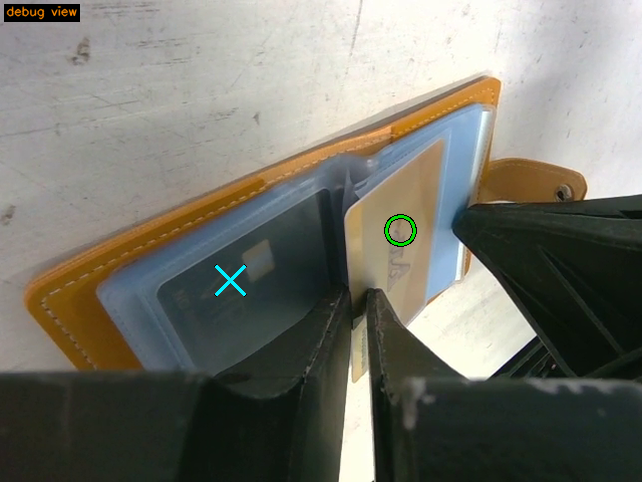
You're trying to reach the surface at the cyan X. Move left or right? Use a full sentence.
To line up with the surface at the cyan X, the gripper must shift left.

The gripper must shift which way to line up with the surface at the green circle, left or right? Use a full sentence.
The lateral correction needed for the surface at the green circle is to the right.

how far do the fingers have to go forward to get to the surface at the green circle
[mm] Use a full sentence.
In the pointing direction, the distance still to close between the jaws and the surface at the green circle is 20 mm.

